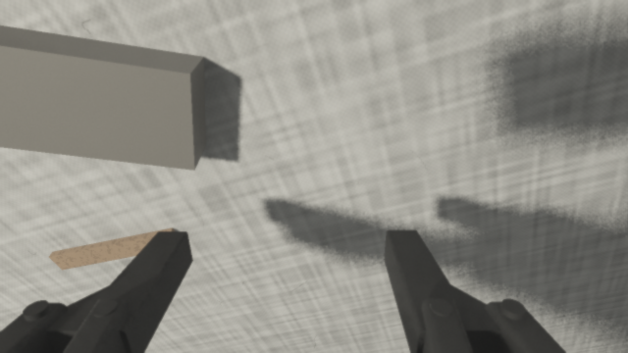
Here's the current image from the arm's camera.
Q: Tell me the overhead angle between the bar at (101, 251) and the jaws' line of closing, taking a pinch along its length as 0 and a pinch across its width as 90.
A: 13°
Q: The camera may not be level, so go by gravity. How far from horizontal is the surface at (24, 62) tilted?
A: 0°
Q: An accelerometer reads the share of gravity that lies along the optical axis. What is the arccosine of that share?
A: 36°
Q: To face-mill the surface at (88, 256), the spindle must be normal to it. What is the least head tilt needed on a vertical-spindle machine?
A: 0°
